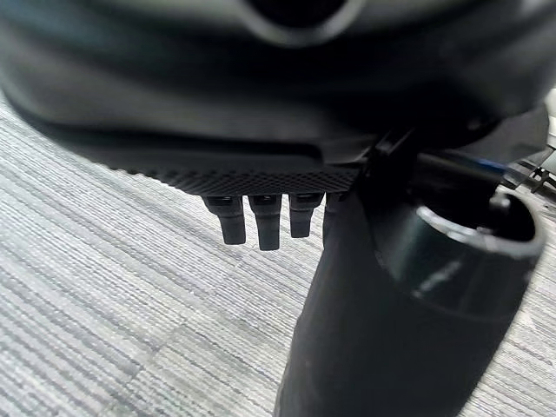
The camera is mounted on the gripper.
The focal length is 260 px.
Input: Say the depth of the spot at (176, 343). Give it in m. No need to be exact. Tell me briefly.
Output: The range from the camera to the spot at (176, 343) is 0.20 meters.
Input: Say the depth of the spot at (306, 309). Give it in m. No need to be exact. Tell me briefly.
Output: The range from the camera to the spot at (306, 309) is 0.08 meters.
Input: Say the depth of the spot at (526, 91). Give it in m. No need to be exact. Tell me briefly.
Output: The range from the camera to the spot at (526, 91) is 0.05 meters.
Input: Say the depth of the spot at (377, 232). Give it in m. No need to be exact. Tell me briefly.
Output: The range from the camera to the spot at (377, 232) is 0.06 meters.
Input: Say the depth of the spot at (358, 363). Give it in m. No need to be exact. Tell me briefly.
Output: The range from the camera to the spot at (358, 363) is 0.06 meters.
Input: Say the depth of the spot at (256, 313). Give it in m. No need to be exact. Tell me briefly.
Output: The range from the camera to the spot at (256, 313) is 0.24 meters.
